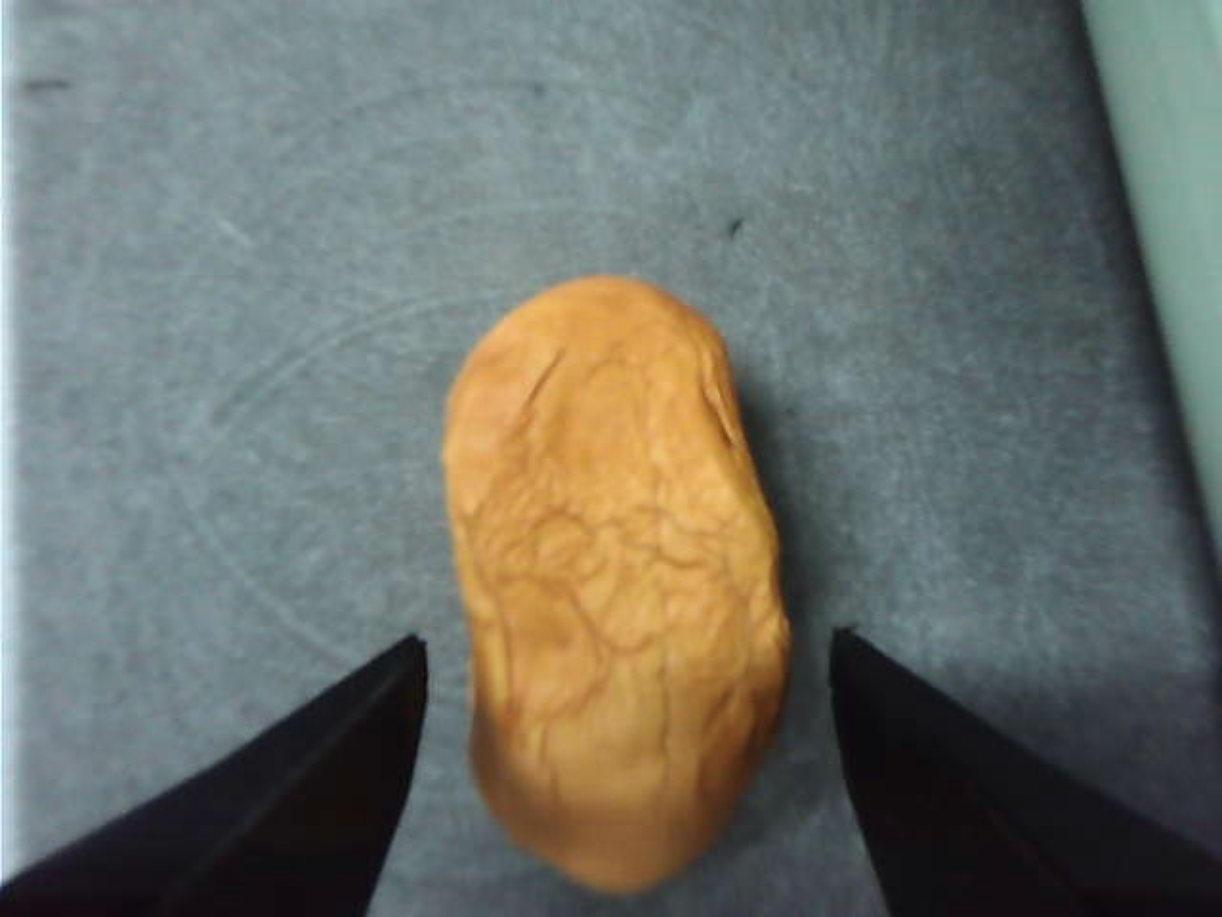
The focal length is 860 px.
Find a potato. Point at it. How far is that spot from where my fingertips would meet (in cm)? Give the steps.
Where the fingertips would meet: pixel (633, 662), depth ~ 12.3 cm
Potato: pixel (613, 524), depth ~ 11.8 cm
Ahead = object depth - fingertip depth = 11.8 - 12.3 = -0.5 cm
Right of the fingertips ~ -0.3 cm
Down from the fingertips ~ -2.0 cm
Straight-line distance = sqrt(ahead**2 + right**2 + down**2) = sqrt((-0.5)**2 + (-0.3)**2 + (-2.0)**2) = 2.1 cm
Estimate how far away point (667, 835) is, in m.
0.117
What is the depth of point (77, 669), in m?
0.156
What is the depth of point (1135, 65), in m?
0.143
